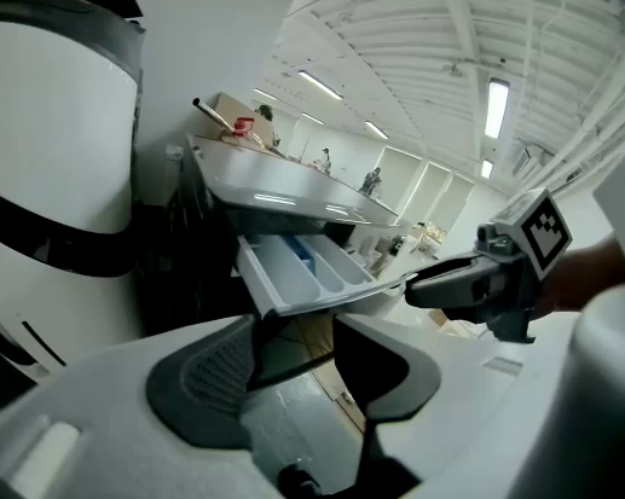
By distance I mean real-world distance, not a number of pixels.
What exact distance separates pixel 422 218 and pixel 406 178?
136.9 cm

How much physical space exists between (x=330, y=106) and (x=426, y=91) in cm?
317.3

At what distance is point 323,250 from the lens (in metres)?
0.277

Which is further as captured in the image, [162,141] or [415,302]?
[162,141]

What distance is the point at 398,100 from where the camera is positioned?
9.214ft

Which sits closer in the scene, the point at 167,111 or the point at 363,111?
the point at 167,111

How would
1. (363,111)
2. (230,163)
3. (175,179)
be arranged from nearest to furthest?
1. (230,163)
2. (175,179)
3. (363,111)

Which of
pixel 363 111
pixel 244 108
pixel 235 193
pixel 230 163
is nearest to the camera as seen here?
pixel 235 193

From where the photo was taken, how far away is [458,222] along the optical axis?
177.65 inches

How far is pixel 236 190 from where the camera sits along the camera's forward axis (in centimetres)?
18.5

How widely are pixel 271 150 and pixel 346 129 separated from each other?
542.4 cm

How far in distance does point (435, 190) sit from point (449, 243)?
1.676 m

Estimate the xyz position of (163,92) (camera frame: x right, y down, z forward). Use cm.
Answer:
(-102.0, -107.1, 74.0)

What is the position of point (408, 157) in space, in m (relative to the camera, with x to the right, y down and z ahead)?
(3.174, -2.903, 5.178)

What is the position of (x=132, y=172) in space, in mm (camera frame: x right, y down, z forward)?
(-1036, -421, 703)

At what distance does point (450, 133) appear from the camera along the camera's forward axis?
2.974 meters

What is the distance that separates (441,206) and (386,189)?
72.15 inches

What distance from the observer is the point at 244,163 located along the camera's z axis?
1.106 feet

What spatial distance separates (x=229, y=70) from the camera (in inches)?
36.14

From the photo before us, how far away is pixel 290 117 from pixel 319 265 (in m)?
7.419

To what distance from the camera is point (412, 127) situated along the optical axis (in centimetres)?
367.0

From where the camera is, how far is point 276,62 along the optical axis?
8.955 feet

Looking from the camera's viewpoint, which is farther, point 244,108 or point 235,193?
point 244,108
